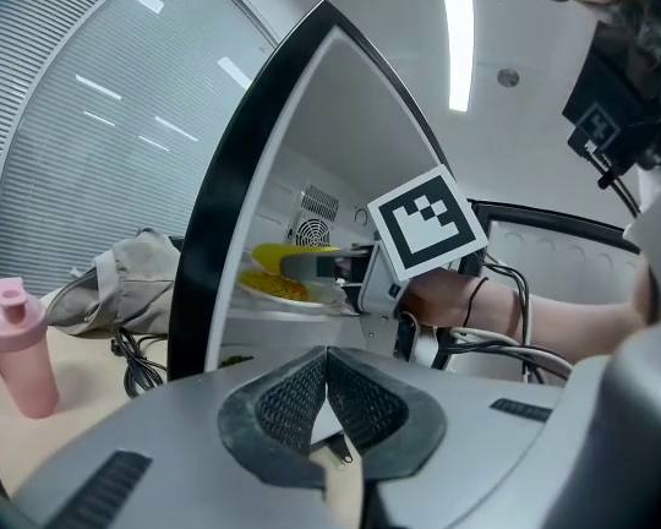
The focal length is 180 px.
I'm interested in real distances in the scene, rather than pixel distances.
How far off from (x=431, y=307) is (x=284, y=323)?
0.956 ft

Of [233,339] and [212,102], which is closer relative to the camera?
[233,339]

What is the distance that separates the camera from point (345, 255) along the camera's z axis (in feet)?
0.523

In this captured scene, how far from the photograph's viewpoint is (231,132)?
6.9 centimetres

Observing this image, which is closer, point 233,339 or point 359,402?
point 359,402

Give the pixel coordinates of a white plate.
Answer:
[321, 299]

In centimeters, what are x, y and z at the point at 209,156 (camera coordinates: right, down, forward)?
(-67.6, -60.5, 82.2)

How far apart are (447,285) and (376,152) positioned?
203 millimetres

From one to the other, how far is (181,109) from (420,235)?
1193 millimetres

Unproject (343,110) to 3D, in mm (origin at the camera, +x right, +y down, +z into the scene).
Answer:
(16, -172, 169)

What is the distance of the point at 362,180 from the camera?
0.339 meters

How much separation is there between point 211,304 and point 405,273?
0.117 meters

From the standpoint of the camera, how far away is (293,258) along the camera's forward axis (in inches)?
7.39

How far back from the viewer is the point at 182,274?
7.2 centimetres

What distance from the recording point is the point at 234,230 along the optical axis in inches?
3.27

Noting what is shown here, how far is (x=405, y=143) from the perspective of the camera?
197mm

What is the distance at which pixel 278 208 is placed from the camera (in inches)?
11.86

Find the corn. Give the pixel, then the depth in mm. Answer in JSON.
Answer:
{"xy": [274, 285], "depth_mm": 199}

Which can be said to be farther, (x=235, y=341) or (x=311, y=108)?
(x=235, y=341)
